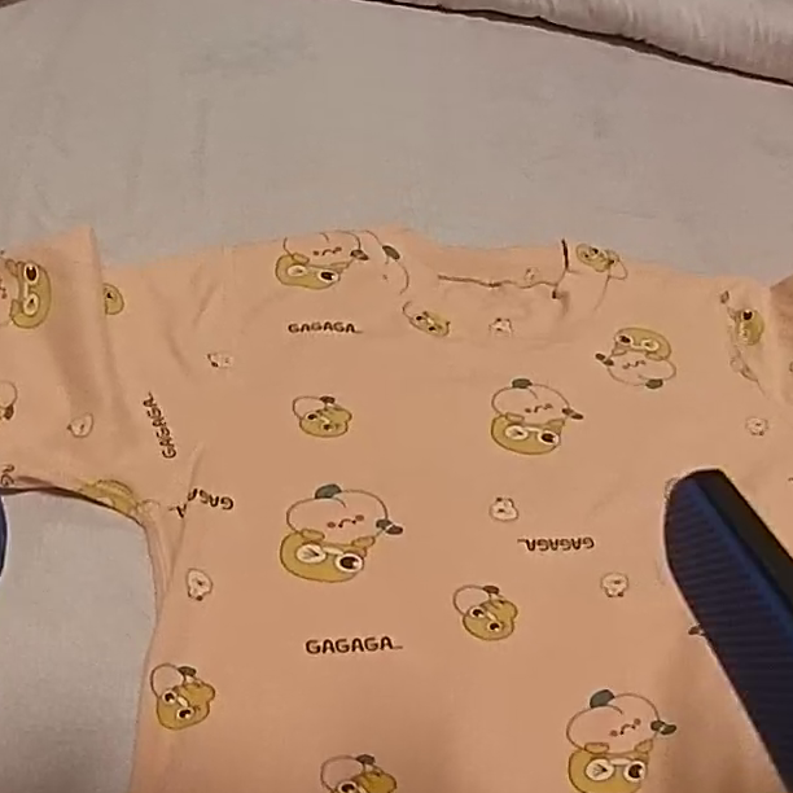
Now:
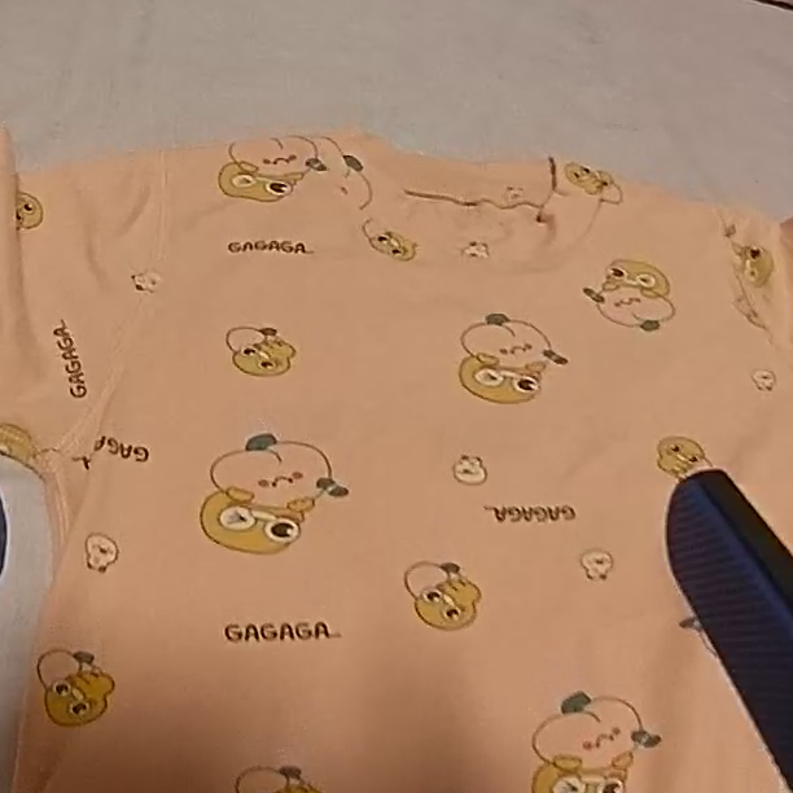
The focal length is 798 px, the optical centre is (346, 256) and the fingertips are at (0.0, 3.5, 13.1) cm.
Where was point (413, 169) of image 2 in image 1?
[444, 256]
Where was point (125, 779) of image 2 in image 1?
[226, 771]
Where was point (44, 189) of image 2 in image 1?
[124, 281]
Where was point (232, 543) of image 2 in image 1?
[308, 574]
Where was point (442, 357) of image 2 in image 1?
[476, 417]
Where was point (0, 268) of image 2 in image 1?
[96, 351]
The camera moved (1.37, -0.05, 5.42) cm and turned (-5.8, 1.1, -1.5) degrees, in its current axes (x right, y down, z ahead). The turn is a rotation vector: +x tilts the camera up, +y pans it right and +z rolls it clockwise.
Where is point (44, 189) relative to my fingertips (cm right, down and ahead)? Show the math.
Same point in image 1: (124, 281)
Lens distortion: too large to triangulate
Depth by eye ≈ 33.0 cm
Right of the camera ≈ -13.2 cm
Down from the camera ≈ -2.9 cm
Offset = (right, down, depth) − fingertips = (-13.2, -2.9, 33.0) − (0.0, 3.5, 13.1) = (-13.2, -6.4, 19.9) cm
Would the fingertips close on that exact spot? no
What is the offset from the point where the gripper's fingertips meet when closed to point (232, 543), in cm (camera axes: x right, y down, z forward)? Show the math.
Same point in image 1: (308, 574)
Lens distortion: too large to triangulate
Depth by eye ≈ 23.9 cm
Right of the camera ≈ -3.6 cm
Down from the camera ≈ 9.1 cm
Offset = (right, down, depth) − fingertips = (-3.6, 9.1, 23.9) − (0.0, 3.5, 13.1) = (-3.6, 5.6, 10.8) cm
Would the fingertips close on that exact spot? no
